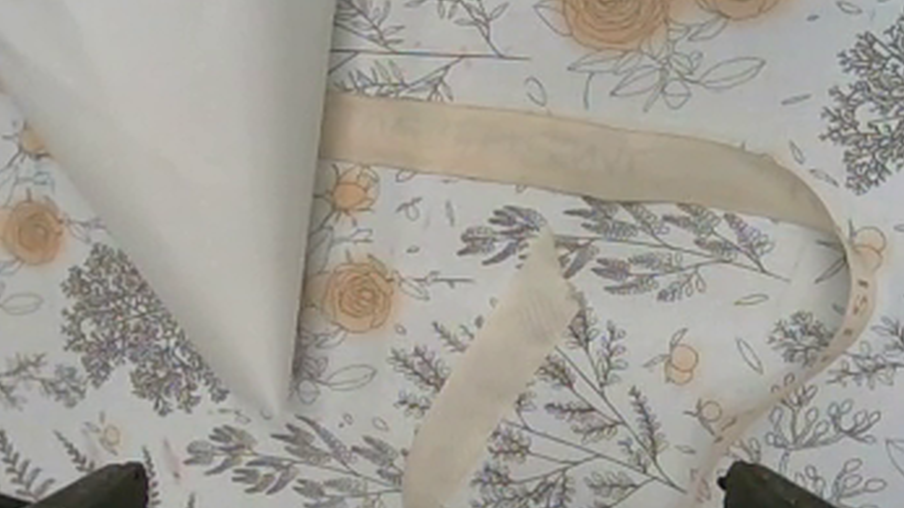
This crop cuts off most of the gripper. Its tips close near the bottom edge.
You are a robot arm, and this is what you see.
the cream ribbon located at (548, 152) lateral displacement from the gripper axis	0.038m to the right
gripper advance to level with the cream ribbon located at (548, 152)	0.200m
